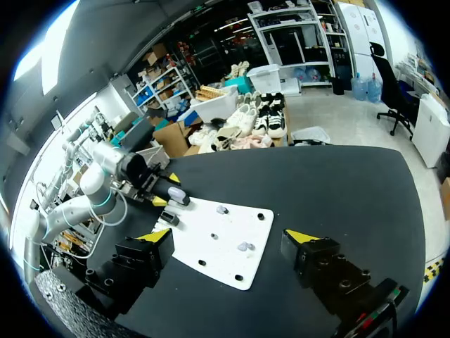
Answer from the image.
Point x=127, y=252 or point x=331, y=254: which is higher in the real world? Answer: Of point x=127, y=252 and point x=331, y=254, point x=127, y=252 is higher.
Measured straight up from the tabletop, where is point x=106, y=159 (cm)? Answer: Point x=106, y=159 is 21.6 cm above the tabletop.
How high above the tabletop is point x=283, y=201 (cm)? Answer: Point x=283, y=201 is 0.0 cm above the tabletop.
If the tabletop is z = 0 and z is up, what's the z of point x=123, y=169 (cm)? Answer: Point x=123, y=169 is 17.0 cm above the tabletop.
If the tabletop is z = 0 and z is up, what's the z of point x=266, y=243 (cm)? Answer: Relative to the tabletop, the height of point x=266, y=243 is 0.0 cm.
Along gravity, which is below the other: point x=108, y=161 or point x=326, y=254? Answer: The one that's lower is point x=326, y=254.
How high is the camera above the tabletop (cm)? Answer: The lens's height over the tabletop is 26.5 cm.
